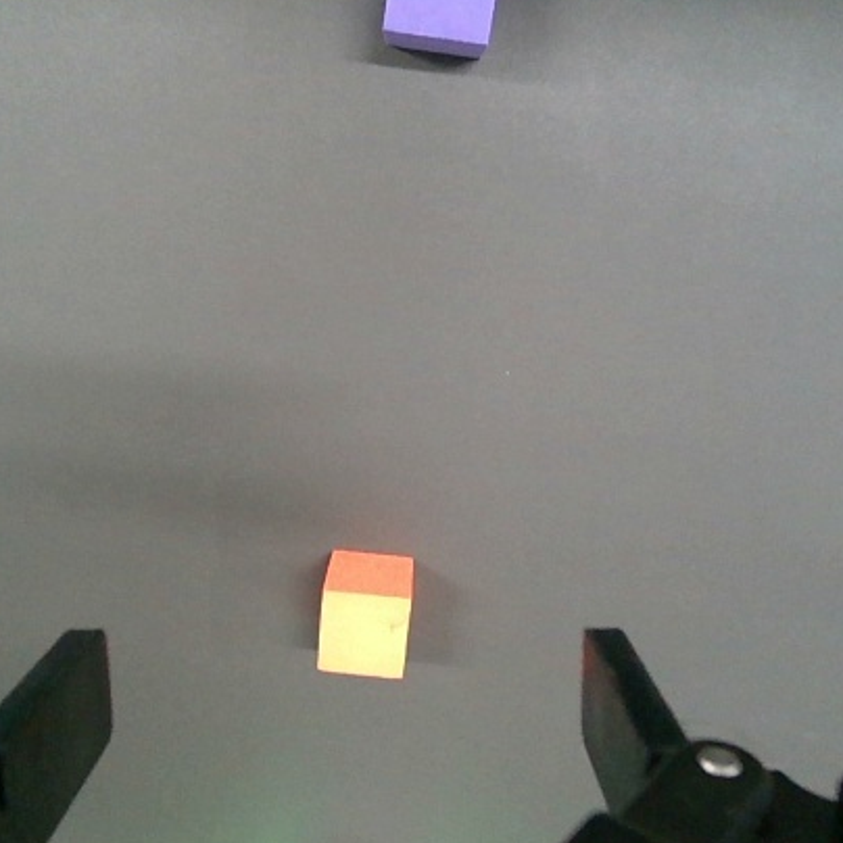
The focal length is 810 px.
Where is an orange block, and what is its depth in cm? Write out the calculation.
Pixel: (370, 587)
Edges: (358, 675), (372, 553)
Size in pixels = sqrt((372 - 358)^2 + (675 - 553)^2) = 123 px
Physical size ≈ 8.5 cm
Depth = focal length * physical size / size in pixels = 810 * 8.5 / 123 = 56.0 cm
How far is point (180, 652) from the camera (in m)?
0.625
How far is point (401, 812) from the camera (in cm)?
64.9
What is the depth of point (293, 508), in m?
0.592
